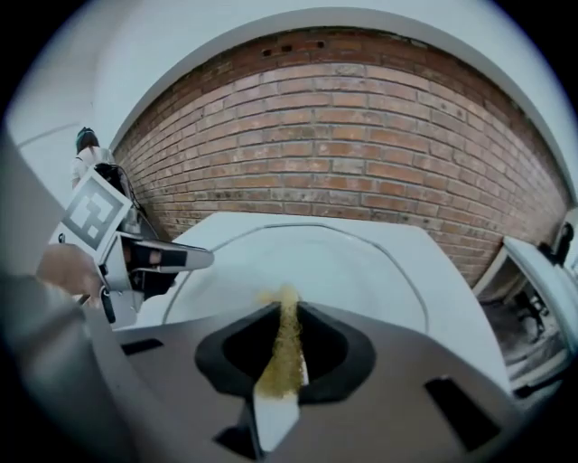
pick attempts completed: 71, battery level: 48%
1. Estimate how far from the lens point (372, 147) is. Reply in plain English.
14.8 inches or so.
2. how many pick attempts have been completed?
71 pick attempts have been completed.
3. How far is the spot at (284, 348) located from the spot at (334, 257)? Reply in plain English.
~8.8 inches
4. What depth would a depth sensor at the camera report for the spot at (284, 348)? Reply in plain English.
The camera is 3.6 inches from the spot at (284, 348).
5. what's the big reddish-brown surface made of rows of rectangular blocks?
wall
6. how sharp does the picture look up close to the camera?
pretty blurry
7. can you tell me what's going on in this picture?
a fisheye view from a gripper shows something yellowish and white at its dark jaws, with a white table, a brick wall and another gripper off to the left.
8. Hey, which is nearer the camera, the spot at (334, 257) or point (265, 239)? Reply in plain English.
That would be the spot at (334, 257).
